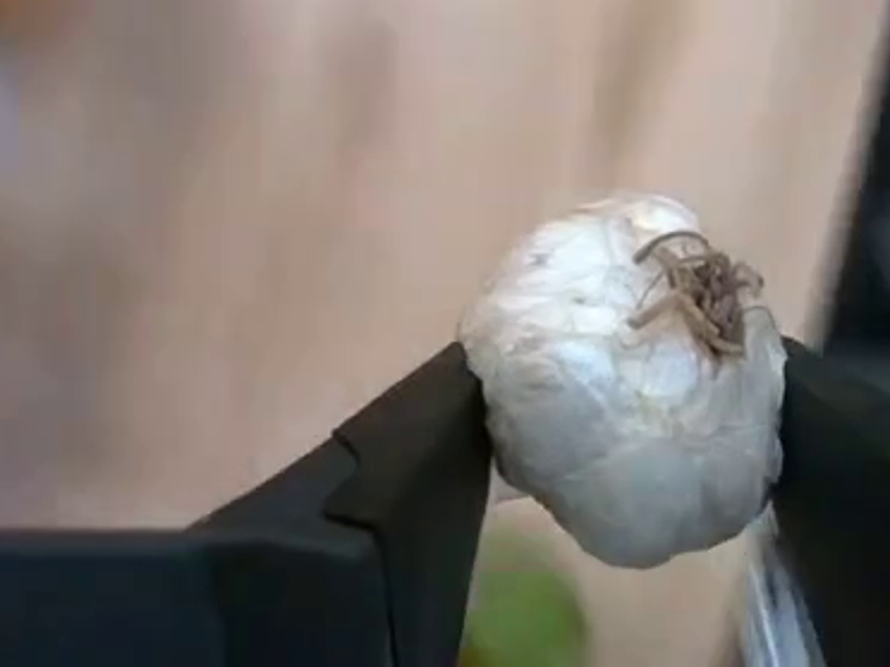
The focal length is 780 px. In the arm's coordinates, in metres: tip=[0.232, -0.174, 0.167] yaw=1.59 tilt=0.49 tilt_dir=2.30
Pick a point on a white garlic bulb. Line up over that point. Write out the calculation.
White garlic bulb: at (625, 376)
Going straight down, the gripper lands at: (631, 379)
Gap right in the image ≈ -0.012 m
Gap up in the image ≈ 0.006 m
Image right, in the arm's axes = (cos(yaw), sin(yaw)) = (cos(1.59), sin(1.59)) = (-0.019, 1.000)
Image up, in the arm's axes = (-sin(yaw), cos(yaw)) = (-1.000, -0.019)
Move = gap right * image right + gap up * image up = -0.012 * (-0.019, 1.000) + 0.006 * (-1.000, -0.019) = (-0.006, -0.012) m
Target = tip + move = (0.232, -0.174) + (-0.006, -0.012) = (0.226, -0.186) m
Length of the move = sqrt((-0.006)^2 + (-0.012)^2) = 0.013 m
Lined up to begin with (within 0.02 m)? 0.013 < 0.02, so yes
